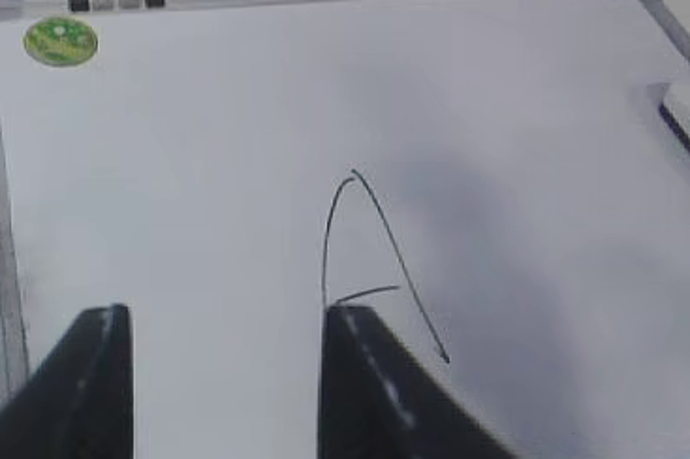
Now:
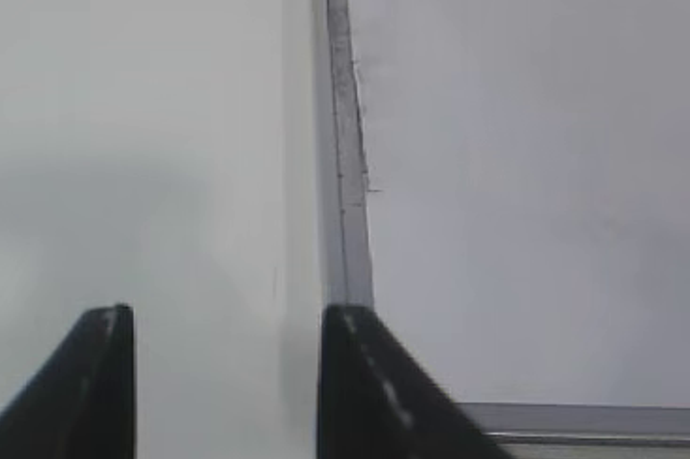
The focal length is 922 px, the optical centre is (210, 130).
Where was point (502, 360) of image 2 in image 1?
out of view
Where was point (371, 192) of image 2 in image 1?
hidden
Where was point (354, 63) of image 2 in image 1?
[18, 283]
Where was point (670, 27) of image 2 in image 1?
[254, 224]
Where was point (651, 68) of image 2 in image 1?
[241, 263]
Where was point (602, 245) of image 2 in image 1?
[206, 423]
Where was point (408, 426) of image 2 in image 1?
on the gripper
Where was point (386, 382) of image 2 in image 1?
on the gripper
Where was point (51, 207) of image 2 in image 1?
out of view
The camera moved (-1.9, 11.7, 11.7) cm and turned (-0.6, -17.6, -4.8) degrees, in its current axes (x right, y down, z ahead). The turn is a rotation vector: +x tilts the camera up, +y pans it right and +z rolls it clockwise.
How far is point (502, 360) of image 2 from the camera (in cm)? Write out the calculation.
Match in image 1: out of view, so can't triangulate
Depth by eye ~ 35.1 cm
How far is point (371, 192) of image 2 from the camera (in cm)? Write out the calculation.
Match in image 1: hidden, so can't triangulate
Depth by eye ~ 40.3 cm
